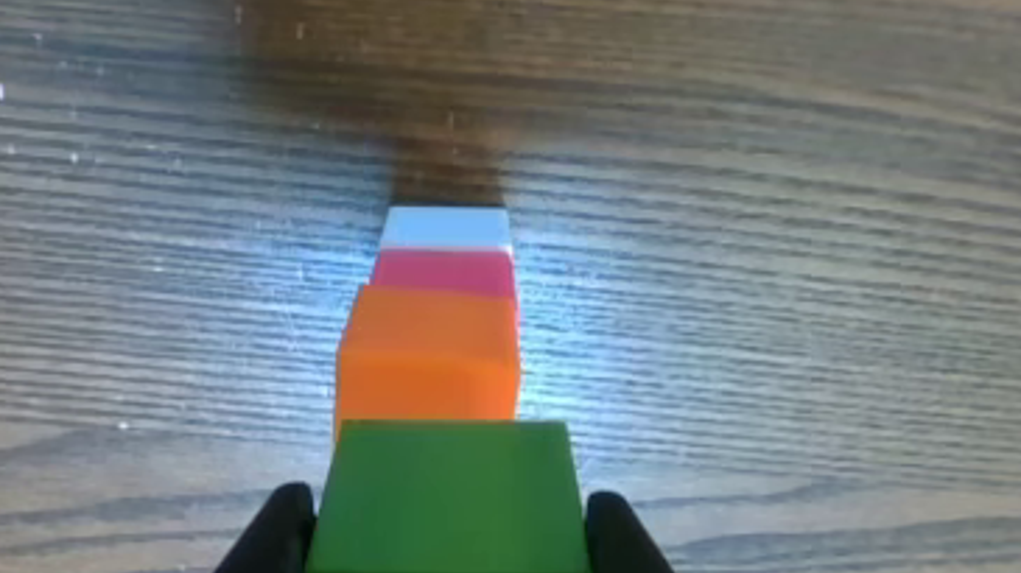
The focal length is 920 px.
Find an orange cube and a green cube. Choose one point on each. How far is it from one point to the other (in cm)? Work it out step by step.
Orange cube: at (432, 353), depth ≈ 12.8 cm
Green cube: at (448, 560), depth ≈ 7.9 cm
Gap across the image ≈ 1.3 cm
Depth gap = 12.8 − 7.9 = 4.9 cm
Total distance = √(gap across the image² + depth gap²) = √(1.3² + 4.9²) = 5.1 cm
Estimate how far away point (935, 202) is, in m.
0.198
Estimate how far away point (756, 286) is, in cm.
20.5
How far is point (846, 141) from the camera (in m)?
0.194
